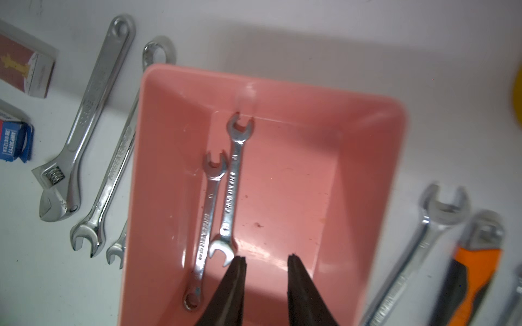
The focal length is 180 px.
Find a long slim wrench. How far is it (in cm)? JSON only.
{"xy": [57, 174], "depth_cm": 22.2}
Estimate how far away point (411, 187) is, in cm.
18.1
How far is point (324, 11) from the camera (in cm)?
18.3
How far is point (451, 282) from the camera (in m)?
0.175
